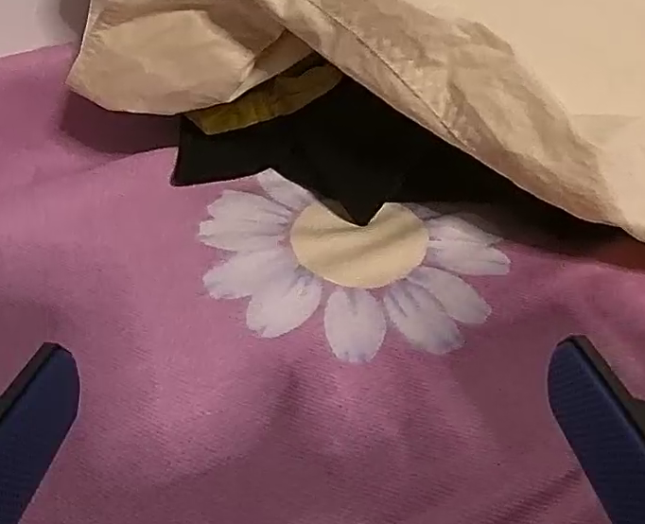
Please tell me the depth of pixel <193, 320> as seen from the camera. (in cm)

24.6 centimetres.

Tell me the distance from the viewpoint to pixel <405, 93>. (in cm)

22.0 centimetres.

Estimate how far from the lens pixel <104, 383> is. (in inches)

8.7 inches.

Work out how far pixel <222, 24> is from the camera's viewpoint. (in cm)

23.9 centimetres.

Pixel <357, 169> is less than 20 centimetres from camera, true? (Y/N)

N.

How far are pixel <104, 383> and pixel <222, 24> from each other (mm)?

163 millimetres.

